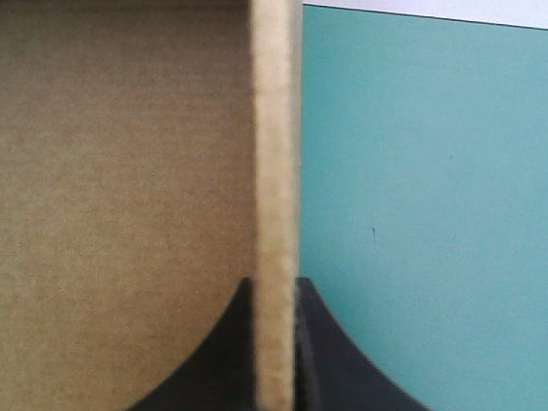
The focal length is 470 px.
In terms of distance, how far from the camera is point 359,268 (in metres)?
0.374

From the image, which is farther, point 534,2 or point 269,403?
point 534,2

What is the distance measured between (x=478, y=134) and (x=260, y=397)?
0.374m

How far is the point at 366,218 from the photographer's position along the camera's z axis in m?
0.387

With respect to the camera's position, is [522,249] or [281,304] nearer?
[281,304]

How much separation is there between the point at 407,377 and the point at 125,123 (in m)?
0.278

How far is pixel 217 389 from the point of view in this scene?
73 millimetres

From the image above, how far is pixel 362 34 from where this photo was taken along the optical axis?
45.5 centimetres

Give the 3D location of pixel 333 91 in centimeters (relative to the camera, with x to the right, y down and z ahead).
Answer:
(5.6, -10.6, 43.7)

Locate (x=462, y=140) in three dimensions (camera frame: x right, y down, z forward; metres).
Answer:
(0.157, -0.054, 0.395)

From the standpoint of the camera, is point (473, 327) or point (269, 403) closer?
point (269, 403)

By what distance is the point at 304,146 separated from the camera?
423 mm

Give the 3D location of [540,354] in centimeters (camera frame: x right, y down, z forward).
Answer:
(18.2, 10.2, 33.2)

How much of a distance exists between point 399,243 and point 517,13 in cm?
24.6

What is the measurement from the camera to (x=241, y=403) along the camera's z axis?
6.9cm

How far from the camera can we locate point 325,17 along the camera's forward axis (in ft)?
1.548

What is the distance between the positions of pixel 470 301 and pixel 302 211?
145 millimetres

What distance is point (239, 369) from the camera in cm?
7.9

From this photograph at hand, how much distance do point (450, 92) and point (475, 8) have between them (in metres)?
0.097

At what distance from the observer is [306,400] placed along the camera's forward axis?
74 mm

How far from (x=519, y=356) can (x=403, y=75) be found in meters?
0.247
